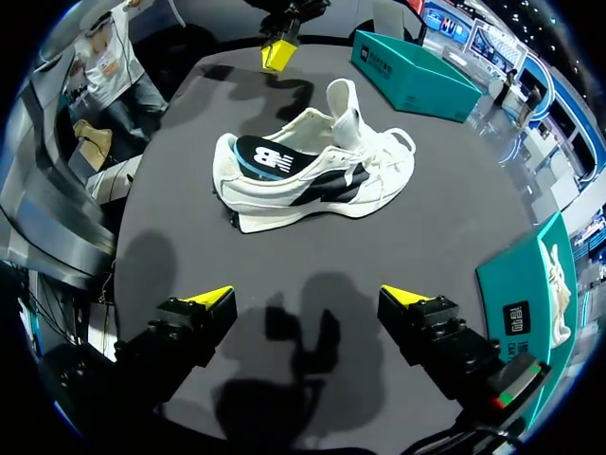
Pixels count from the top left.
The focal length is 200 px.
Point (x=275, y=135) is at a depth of 8.8 in.
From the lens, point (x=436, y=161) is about 13.7 in away.
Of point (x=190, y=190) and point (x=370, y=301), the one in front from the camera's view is point (x=370, y=301).
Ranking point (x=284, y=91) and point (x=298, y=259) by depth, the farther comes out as point (x=284, y=91).
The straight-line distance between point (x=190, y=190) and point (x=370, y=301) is 12.5 in.
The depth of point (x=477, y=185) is 13.1 in.
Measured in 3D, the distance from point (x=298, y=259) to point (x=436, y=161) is 13.6 in.
